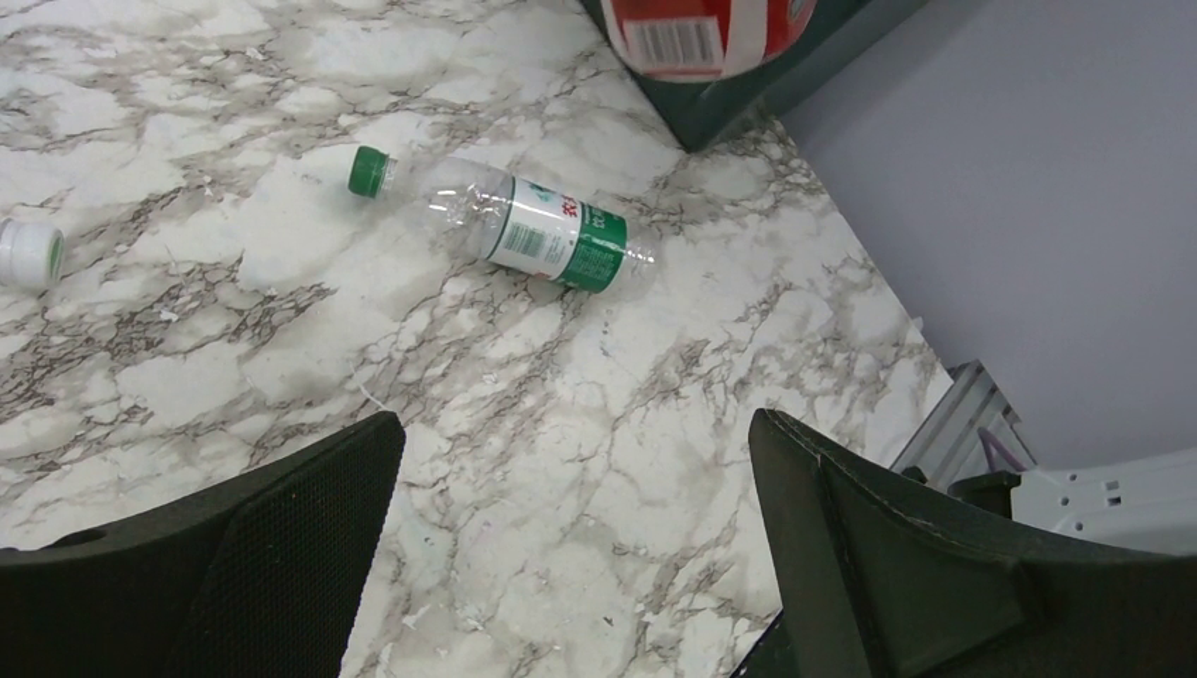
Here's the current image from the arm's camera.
**Locate the bottle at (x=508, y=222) in 3D relative to the camera. Output x, y, z in mm, where the axes are x right, y down, z forward.**
-65, -84, 416

**From the gripper camera's point of view, where exactly is the label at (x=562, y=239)? Please answer with x, y, z in mm using the axes x right, y down, z forward.**
-29, -75, 431

